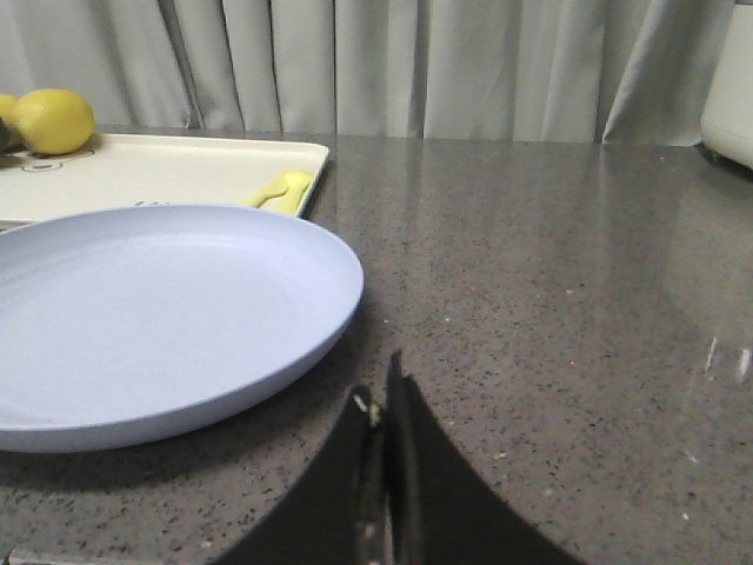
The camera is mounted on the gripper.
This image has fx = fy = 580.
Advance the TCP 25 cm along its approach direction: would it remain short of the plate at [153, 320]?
no
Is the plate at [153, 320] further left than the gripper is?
yes
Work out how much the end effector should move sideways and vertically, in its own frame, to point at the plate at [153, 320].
left 12.2 cm / down 6.4 cm
